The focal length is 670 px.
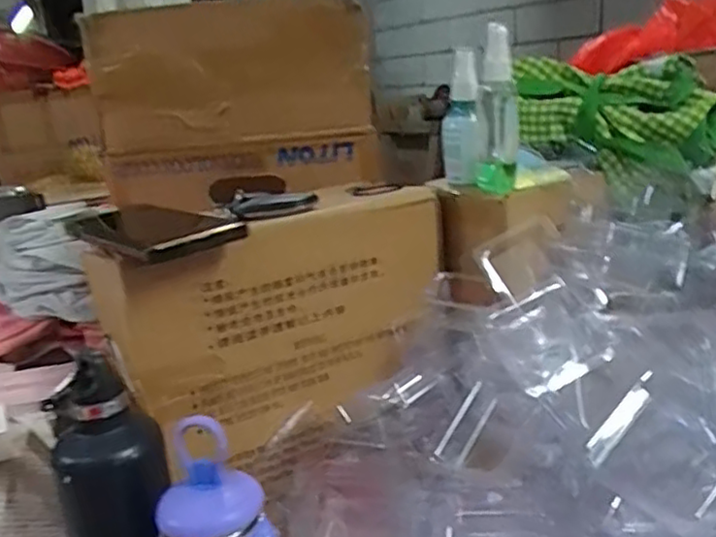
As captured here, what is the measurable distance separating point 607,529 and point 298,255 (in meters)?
0.294

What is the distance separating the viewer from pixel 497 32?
1.845ft

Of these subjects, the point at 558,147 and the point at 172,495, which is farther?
the point at 558,147

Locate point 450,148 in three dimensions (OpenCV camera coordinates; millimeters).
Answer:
(86, -111, 626)

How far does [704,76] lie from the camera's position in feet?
2.220

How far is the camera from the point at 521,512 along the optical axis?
1.434 ft

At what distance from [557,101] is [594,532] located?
0.409m

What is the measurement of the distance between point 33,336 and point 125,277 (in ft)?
0.626

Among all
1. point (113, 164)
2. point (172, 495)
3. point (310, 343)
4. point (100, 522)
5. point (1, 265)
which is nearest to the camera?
point (172, 495)

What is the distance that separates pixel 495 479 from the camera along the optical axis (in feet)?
1.526

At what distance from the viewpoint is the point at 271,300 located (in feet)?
1.791

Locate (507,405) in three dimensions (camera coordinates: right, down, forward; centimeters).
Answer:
(10.9, 10.0, 49.1)

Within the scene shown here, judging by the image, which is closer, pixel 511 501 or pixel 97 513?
pixel 511 501

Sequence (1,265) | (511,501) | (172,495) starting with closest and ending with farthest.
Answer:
(172,495), (511,501), (1,265)

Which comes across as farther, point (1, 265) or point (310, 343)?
point (1, 265)

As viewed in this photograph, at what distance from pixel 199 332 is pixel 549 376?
26.6 cm

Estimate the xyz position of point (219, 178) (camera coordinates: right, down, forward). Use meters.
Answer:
(-0.164, -0.106, 0.796)

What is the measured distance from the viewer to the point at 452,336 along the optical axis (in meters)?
0.538

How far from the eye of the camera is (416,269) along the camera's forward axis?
0.603 m

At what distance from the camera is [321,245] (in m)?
0.552

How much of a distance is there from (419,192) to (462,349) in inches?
6.03

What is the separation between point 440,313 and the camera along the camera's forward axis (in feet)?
1.942

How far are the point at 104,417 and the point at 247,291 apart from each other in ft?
0.472
